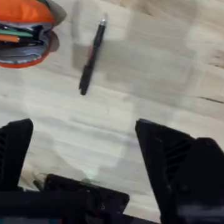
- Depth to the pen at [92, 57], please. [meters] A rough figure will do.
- About 0.38 meters from the camera.
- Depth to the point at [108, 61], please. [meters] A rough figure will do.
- About 0.40 meters from the camera.
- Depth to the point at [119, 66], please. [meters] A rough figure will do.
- About 0.40 meters from the camera.
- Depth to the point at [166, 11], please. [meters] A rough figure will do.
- About 0.36 meters from the camera.
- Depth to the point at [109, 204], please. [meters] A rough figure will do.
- About 0.55 meters from the camera.
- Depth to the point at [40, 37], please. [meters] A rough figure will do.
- About 0.34 meters from the camera.
